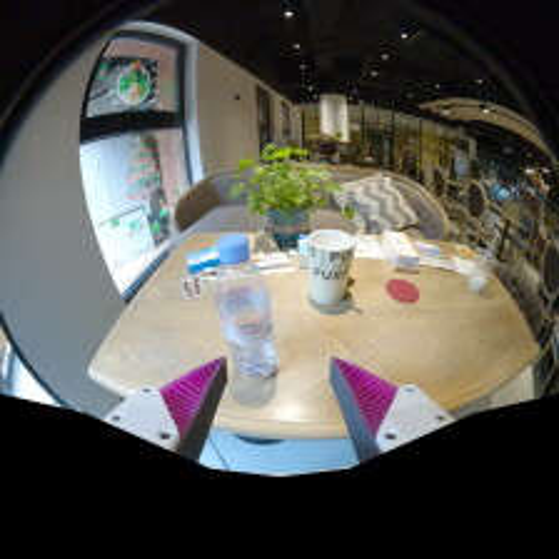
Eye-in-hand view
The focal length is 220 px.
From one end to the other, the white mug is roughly 15 cm.
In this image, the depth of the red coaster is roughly 46 cm.
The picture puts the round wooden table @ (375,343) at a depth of 35 cm.
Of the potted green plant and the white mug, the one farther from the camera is the potted green plant.
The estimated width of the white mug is 8 cm.
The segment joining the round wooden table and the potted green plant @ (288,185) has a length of 44 cm.
